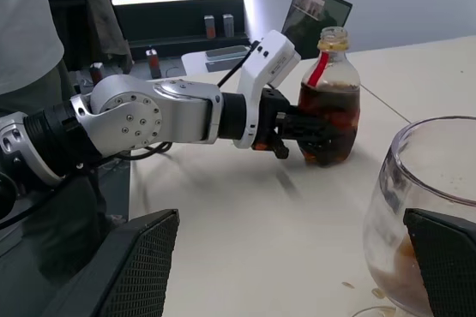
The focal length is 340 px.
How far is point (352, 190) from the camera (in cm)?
36.5
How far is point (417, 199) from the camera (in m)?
0.135
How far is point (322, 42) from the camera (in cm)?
34.8
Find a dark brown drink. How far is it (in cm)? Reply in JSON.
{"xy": [333, 102], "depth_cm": 36.1}
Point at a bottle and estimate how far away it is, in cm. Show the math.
Location: (331, 85)
Endpoints: (329, 27), (329, 164)
Size in pixels = 164 − 27 = 137 px
Actual size ≈ 14.9 cm
Distance = focal length × actual size ÷ size in pixels = 340 × 14.9 ÷ 137 = 37.0 cm
